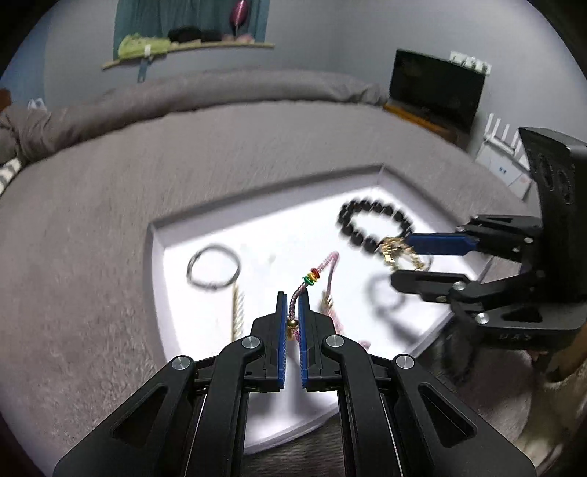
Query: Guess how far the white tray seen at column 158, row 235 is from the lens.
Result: 181 millimeters.
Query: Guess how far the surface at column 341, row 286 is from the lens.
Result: 179 millimeters.
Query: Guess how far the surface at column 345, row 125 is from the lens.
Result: 521 millimeters.
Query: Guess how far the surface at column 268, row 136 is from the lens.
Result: 410 millimeters.
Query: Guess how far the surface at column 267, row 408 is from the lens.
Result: 109 millimeters.
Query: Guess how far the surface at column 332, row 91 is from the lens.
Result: 732 millimeters.
